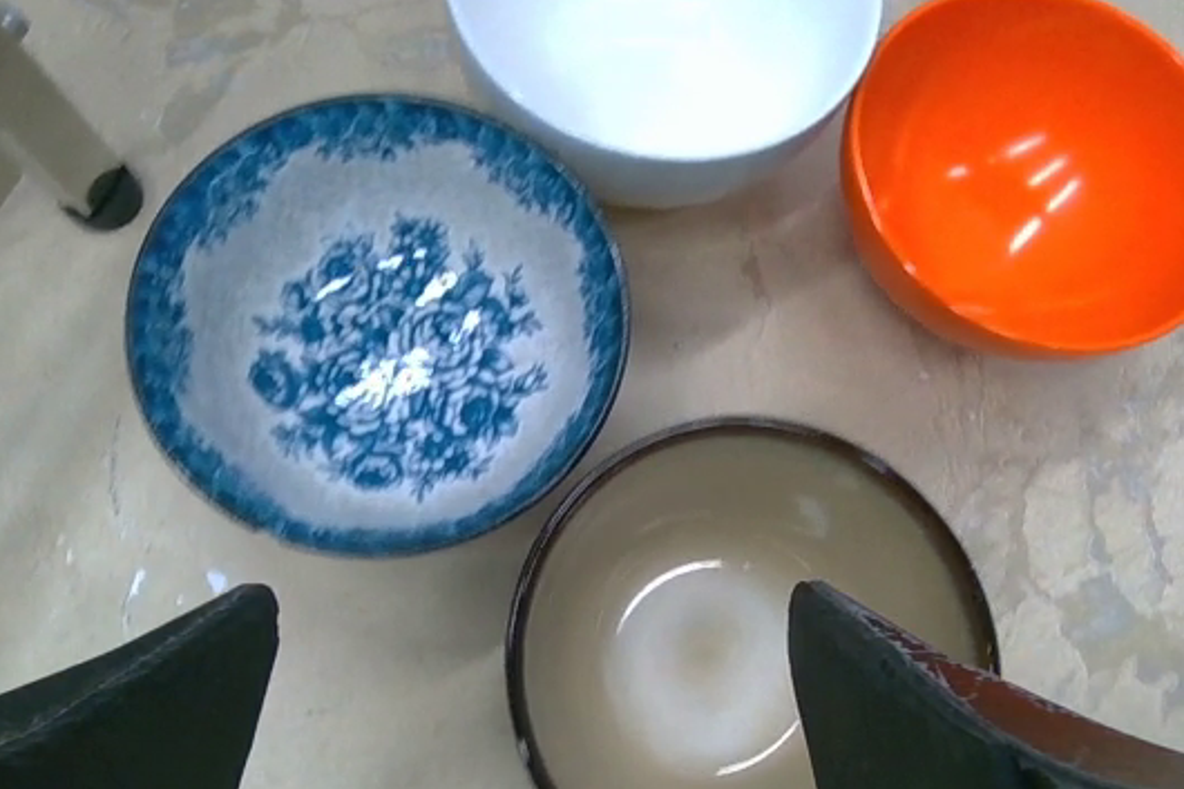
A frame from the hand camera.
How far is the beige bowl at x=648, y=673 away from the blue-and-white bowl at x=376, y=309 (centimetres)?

13.0

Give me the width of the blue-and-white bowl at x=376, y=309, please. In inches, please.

4.6

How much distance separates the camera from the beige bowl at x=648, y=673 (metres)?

0.240

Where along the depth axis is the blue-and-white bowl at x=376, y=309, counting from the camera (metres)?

0.254

